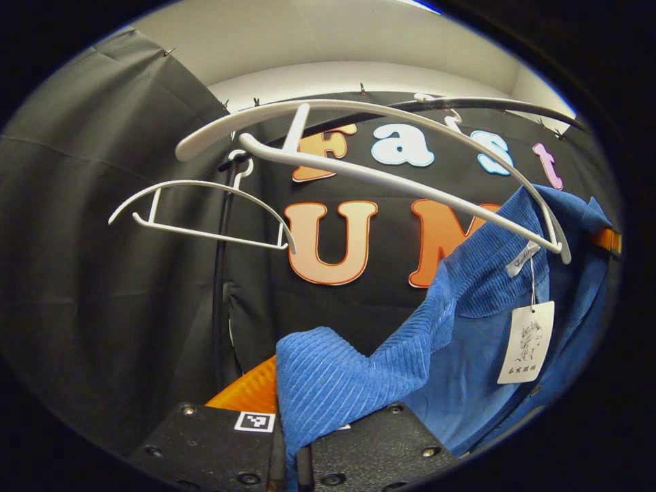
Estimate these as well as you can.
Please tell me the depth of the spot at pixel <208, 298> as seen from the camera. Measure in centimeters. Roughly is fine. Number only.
69

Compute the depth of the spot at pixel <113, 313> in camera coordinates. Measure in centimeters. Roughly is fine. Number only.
31

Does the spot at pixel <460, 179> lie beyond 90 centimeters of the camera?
no

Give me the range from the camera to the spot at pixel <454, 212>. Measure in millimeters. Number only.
614

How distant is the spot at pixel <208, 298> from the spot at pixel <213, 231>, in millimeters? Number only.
295

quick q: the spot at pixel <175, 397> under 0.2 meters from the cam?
no

